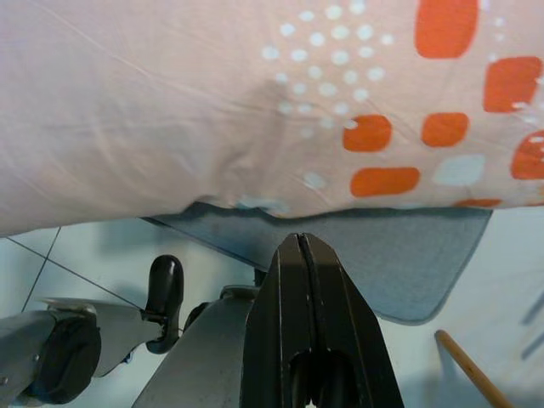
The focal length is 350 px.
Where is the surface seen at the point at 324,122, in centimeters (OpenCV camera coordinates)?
(2.5, -3.7, 16.2)

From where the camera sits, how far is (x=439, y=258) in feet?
0.918

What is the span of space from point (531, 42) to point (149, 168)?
18.4 cm

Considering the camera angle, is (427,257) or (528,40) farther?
(427,257)

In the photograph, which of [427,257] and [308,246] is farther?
[427,257]

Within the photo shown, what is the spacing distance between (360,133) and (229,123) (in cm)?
6.3

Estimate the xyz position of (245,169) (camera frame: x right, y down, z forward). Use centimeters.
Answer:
(-1.4, -1.6, 18.1)

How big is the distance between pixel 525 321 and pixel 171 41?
848 mm

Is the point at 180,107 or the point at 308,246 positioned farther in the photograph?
the point at 180,107

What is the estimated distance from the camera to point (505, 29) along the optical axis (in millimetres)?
147

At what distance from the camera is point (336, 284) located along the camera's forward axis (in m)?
0.081

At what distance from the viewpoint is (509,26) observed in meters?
0.147

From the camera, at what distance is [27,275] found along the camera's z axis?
746mm

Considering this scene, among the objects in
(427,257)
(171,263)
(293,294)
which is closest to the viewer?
(293,294)

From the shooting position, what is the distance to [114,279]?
0.736m

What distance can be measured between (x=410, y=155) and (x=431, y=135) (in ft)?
0.046

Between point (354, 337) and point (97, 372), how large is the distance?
0.497 m

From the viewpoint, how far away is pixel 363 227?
28.4 centimetres

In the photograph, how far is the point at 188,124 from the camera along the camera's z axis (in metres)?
0.155

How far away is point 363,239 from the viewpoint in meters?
0.284

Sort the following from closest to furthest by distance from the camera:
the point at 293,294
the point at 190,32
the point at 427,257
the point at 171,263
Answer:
the point at 293,294 → the point at 190,32 → the point at 427,257 → the point at 171,263

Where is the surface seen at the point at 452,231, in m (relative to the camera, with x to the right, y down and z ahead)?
(0.148, 0.025, 0.279)

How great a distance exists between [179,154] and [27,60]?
0.249ft
